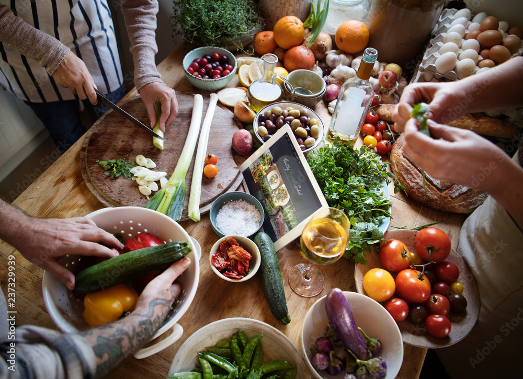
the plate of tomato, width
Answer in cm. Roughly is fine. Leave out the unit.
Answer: 22
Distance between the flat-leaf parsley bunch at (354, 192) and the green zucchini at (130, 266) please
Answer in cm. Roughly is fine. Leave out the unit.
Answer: 44
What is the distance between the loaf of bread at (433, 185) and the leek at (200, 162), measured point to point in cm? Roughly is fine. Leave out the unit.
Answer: 52
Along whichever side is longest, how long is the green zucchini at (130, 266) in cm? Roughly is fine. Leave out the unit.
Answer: 19
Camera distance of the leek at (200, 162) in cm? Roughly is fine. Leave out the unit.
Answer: 83
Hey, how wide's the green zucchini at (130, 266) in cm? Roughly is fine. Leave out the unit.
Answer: 4
